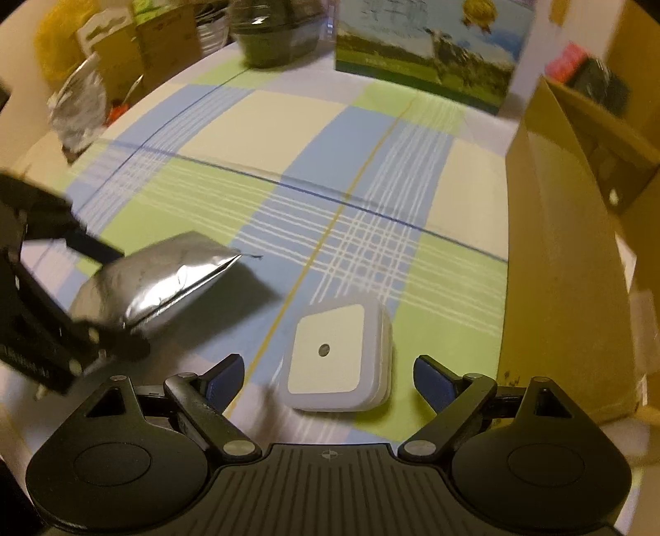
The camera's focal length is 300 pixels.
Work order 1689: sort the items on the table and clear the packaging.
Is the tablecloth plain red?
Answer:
No, it has a checked pattern in blue, green and cream.
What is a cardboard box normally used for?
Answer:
It is used for storing or carrying things.
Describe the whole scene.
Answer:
A table with a checked cloth in blue, green and cream holds a white rounded-square device and other items. Black gripper parts show at the bottom and left, with a shiny silver pouch by the left one. An open cardboard box stands on the right, and more packages sit at the back.
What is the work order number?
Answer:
1689
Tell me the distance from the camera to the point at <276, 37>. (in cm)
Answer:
approx. 36.1 centimeters
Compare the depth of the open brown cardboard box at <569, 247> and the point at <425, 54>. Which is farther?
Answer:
the point at <425, 54>
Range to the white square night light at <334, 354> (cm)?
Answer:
approx. 15.9 centimeters
